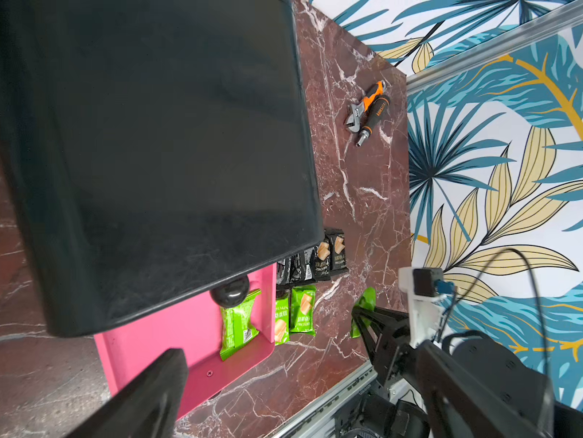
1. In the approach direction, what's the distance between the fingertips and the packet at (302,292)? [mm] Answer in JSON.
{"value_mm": 262}
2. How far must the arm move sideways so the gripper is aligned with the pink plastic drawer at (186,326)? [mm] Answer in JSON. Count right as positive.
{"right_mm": -135}
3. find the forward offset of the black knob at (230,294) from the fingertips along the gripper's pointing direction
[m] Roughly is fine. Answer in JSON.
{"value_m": 0.08}
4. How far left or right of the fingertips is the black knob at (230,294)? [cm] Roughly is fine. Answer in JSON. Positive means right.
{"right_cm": -5}
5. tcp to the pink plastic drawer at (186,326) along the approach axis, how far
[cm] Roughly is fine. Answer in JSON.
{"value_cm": 14}
